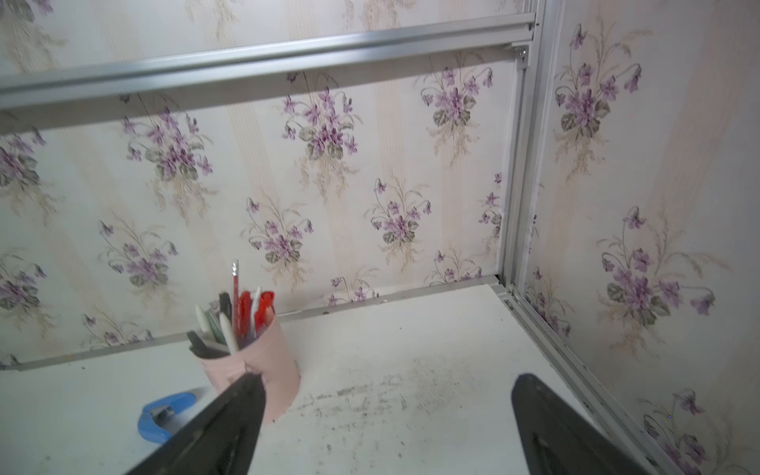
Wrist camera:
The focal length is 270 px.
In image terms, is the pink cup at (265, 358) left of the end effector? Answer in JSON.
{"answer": true}
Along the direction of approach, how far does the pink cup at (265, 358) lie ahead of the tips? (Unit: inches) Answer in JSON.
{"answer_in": 6.4}
